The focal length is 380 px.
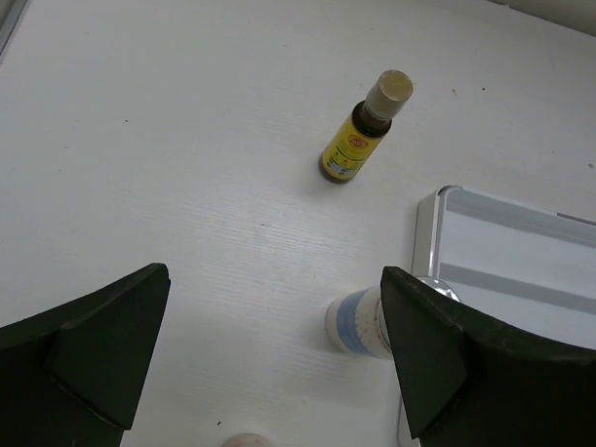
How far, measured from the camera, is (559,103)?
529 millimetres

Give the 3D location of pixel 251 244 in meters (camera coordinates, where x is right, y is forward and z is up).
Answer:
(-0.048, 0.391, -0.022)

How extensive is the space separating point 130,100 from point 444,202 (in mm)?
347

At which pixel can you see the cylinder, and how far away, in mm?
(358, 324), 295 mm

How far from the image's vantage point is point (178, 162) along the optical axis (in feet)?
1.307

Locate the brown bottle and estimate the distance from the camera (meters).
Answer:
[362,138], 0.339 meters

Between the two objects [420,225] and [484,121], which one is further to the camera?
[484,121]

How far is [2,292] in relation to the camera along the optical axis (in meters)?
0.333

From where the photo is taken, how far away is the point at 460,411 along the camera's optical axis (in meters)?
0.080

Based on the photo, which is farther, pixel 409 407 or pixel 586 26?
pixel 586 26

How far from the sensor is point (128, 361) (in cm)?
11.4

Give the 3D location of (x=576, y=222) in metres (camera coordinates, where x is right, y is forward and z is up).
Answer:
(0.306, 0.427, 0.001)

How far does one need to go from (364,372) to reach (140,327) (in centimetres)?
30.4

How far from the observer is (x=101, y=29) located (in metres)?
0.423

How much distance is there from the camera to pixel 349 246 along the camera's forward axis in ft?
1.351

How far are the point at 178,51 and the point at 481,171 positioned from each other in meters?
0.385

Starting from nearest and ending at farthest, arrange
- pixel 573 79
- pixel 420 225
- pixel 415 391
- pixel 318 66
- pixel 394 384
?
pixel 415 391
pixel 394 384
pixel 420 225
pixel 318 66
pixel 573 79

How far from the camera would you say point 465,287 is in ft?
1.372

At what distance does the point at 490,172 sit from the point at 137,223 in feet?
1.354
